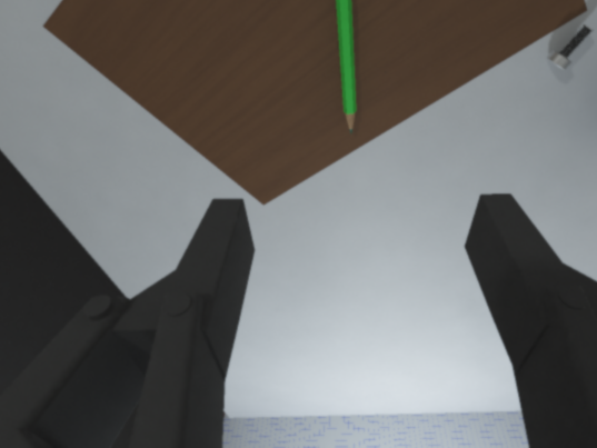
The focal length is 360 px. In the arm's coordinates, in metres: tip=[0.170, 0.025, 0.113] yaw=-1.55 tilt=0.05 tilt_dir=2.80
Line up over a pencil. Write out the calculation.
Pencil: at (345, 20)
Spot straight below the gripper: (347, 31)
Offset right in the image: about -0.002 m
Offset up in the image: about 0.007 m
Image right, in the arm's axes = (cos(yaw), sin(yaw)) = (cos(-1.55), sin(-1.55)) = (0.021, -1.000)
Image up, in the arm's axes = (-sin(yaw), cos(yaw)) = (1.000, 0.021)
Move = offset right * image right + offset up * image up = -0.002 * (0.021, -1.000) + 0.007 * (1.000, 0.021) = (0.007, 0.002) m
New position = tip + move = (0.170, 0.025) + (0.007, 0.002) = (0.177, 0.027) m
Distance to move = sqrt(0.007^2 + 0.002^2) = 0.007 m
Lined up already (within 0.02 m)? 0.007 < 0.02, so yes
